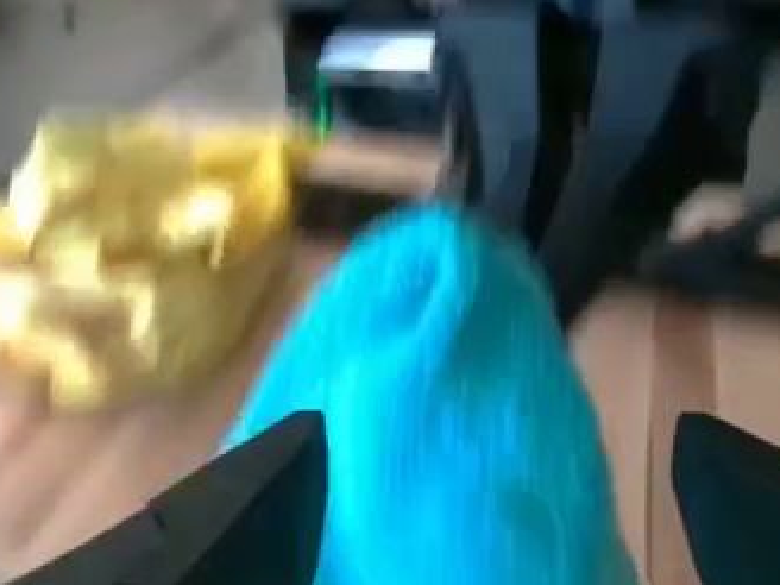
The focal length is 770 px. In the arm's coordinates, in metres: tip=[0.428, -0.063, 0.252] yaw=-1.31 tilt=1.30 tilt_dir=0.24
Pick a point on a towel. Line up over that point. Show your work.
Towel: pixel (448, 443)
Going straight down, the gripper lands at: (495, 565)
Gap right in the picture ≈ -0.008 m
Gap up in the picture ≈ 0.016 m
Picture right, in the arm's axes = (cos(yaw), sin(yaw)) = (cos(-1.31), sin(-1.31)) = (0.258, -0.966)
Picture up, in the arm's axes = (-sin(yaw), cos(yaw)) = (0.966, 0.258)
Move = gap right × picture right + gap up × picture up = -0.008 × (0.258, -0.966) + 0.016 × (0.966, 0.258) = (0.013, 0.012) m
Goal = tip + move = (0.428, -0.063) + (0.013, 0.012) = (0.441, -0.051) m
Length of the move = √(0.013² + 0.012²) = 0.018 m
Lined up already (within 0.02 m)? 0.018 < 0.02, so yes
